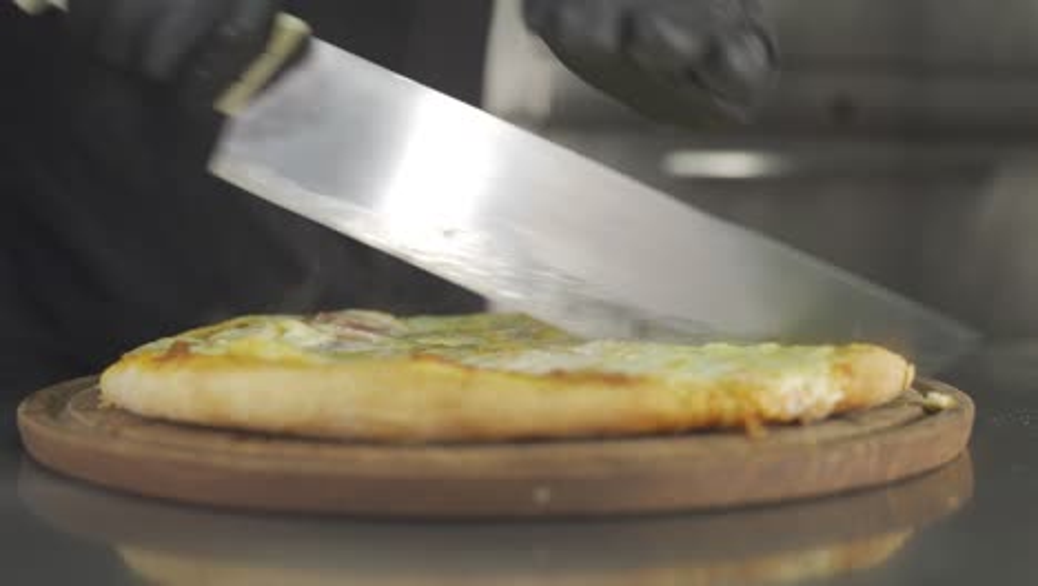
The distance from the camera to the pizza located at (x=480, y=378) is 723mm.
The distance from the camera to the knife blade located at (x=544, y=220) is 875mm.
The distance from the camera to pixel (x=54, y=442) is 777mm.
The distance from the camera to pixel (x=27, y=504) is 753mm.
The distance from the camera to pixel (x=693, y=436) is 739mm.
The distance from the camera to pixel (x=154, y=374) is 762mm.
